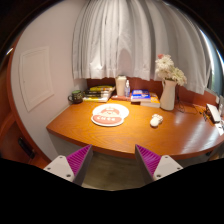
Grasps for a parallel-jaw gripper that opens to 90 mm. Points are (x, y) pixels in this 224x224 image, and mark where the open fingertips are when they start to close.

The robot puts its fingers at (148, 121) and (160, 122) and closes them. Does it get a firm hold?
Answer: No

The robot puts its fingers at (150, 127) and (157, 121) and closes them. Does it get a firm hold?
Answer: No

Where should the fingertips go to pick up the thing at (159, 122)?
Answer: [[149, 118], [160, 124]]

